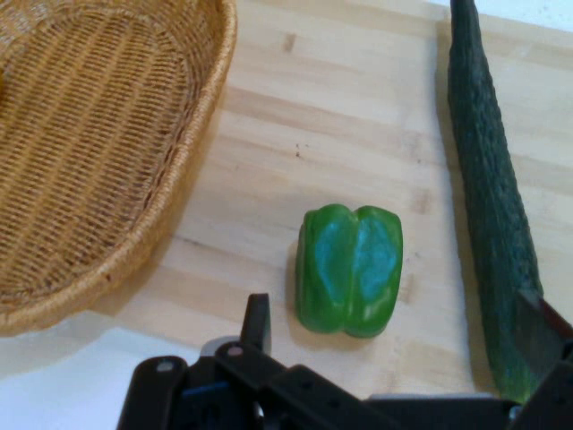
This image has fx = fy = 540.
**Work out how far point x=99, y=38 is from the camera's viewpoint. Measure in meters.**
It's roughly 0.473m from the lens.

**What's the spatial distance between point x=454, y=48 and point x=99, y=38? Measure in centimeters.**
I get 29.7cm.

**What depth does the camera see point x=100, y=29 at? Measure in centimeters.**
47.8cm from the camera.

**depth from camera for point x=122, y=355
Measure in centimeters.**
Approximately 36.0cm.

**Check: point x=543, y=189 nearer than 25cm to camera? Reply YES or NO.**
NO.

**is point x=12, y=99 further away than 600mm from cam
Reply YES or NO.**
NO.

